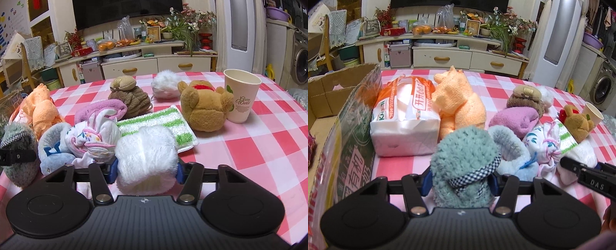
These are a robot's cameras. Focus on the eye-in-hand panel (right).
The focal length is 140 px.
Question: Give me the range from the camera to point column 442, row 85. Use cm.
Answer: 16.0 centimeters

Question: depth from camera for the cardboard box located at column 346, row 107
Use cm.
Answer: 9.6 centimeters

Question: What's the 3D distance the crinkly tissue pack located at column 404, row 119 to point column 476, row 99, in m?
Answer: 0.087 meters

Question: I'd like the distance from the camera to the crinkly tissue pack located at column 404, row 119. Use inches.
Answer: 5.8 inches

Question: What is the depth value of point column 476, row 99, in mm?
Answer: 168 millimeters

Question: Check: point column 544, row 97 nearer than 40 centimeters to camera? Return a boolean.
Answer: true

